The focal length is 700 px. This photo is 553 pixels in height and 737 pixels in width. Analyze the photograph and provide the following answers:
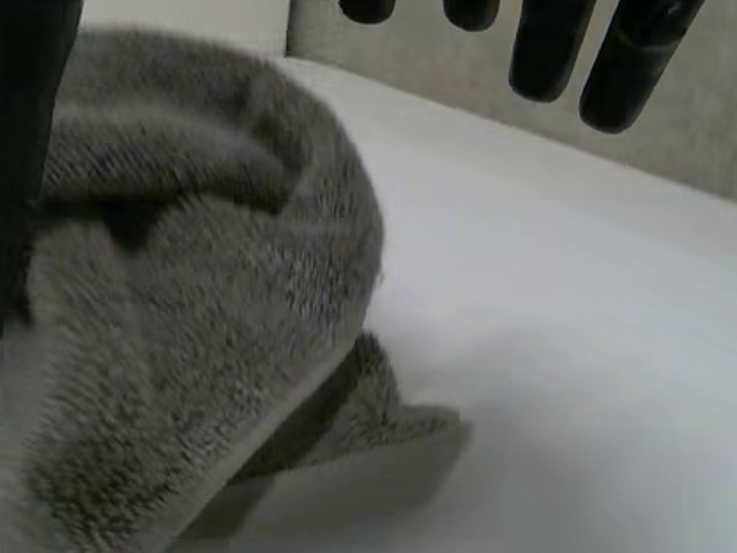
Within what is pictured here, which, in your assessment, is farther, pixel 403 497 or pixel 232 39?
pixel 232 39

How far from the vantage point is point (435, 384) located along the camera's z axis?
28.0 cm

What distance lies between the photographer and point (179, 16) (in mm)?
772

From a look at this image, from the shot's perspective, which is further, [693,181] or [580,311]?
[693,181]

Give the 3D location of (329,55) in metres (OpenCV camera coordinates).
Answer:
(-0.049, -0.275, 0.867)

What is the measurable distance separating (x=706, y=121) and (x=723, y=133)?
1.7cm

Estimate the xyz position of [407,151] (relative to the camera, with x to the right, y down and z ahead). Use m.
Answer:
(0.032, -0.103, 0.577)

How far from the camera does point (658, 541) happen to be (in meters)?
0.220

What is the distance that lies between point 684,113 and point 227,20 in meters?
0.517

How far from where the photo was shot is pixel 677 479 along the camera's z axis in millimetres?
247

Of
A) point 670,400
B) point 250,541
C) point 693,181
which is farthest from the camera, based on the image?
point 693,181

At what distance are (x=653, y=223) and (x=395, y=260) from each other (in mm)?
218

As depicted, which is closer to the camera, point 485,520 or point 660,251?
point 485,520

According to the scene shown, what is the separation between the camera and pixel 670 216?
51.8cm

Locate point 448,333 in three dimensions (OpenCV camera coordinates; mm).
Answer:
(36, 26, 319)

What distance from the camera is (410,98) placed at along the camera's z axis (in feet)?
2.506

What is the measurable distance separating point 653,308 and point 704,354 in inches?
1.67

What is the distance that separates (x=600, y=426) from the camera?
269 mm

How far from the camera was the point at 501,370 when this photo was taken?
296 mm

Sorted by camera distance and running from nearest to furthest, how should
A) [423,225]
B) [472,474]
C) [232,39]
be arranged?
[472,474]
[423,225]
[232,39]

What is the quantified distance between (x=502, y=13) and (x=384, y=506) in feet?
1.935

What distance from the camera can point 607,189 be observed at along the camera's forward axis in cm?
55.7

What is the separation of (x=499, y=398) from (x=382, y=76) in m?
0.605
